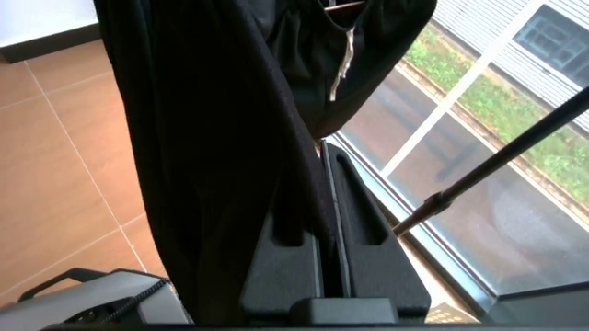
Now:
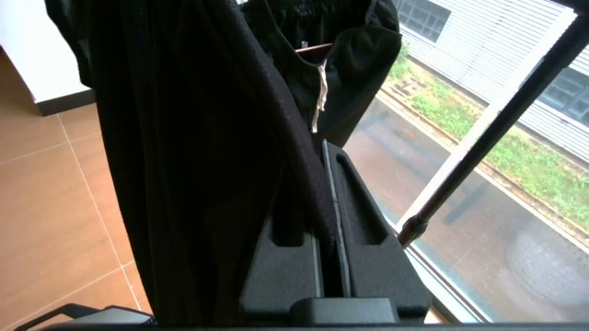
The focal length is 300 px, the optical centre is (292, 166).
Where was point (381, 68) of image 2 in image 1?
[410, 31]
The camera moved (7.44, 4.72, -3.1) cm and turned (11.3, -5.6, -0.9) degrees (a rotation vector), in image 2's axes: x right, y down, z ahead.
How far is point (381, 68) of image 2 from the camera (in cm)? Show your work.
Match in image 1: (410, 31)
Lens distortion: small
With the camera's turn undone = (410, 31) rotated by (-11.3, 5.6, 0.9) degrees = (438, 95)
Disparity in x = 438 - 381 = 57 px
Pixels from centre = 438 - 292 = 146 px
Depth = (focal length * move right - pixels from centre * move ahead) / disparity = (300 * 7.44 - 146 * (-3.1)) / 57 = (2232 - (-452.6)) / 57 = 2684.6 / 57 = 47.1 cm
